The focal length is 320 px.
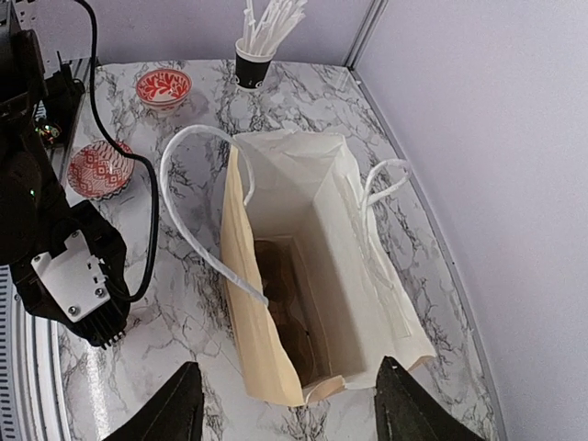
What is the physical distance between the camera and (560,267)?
0.37 meters

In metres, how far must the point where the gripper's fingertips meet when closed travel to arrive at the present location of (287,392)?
0.10

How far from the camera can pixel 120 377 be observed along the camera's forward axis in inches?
14.04

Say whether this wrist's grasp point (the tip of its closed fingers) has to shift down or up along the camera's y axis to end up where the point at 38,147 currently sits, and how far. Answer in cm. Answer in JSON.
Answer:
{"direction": "up", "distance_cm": 10.4}

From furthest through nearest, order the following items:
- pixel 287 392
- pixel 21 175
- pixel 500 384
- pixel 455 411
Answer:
pixel 500 384 > pixel 455 411 > pixel 287 392 > pixel 21 175

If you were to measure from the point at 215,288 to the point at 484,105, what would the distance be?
579mm

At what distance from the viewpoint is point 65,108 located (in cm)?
51.3

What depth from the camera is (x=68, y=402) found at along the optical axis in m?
0.31

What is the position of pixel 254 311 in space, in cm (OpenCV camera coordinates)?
(-2.4, 7.0, 23.0)

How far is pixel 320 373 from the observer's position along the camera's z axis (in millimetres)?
408

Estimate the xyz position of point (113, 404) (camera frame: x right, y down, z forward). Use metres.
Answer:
(-0.235, 0.253, 0.334)

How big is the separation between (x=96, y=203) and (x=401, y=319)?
1.599 feet

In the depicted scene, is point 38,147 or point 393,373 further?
point 38,147

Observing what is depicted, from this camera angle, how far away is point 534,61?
373 millimetres

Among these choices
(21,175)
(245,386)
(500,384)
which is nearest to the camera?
(21,175)

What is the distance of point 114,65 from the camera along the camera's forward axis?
2.132 feet

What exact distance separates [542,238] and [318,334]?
0.40 m

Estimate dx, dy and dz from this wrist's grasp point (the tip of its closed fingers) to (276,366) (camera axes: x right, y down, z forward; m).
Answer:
(-0.008, 0.042, 0.093)

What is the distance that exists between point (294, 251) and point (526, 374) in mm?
497

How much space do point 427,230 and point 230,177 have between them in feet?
1.63

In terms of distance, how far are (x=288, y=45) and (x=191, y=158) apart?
0.48 metres

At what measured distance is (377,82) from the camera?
79.6 centimetres

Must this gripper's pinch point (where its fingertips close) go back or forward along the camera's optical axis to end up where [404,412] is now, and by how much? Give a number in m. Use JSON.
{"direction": "back", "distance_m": 0.025}

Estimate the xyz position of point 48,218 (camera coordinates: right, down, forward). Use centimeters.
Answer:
(-18.8, 0.0, 20.1)

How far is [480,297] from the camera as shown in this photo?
54.1cm

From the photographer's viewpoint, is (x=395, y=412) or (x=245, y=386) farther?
(x=245, y=386)

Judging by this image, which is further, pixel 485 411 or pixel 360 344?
pixel 485 411
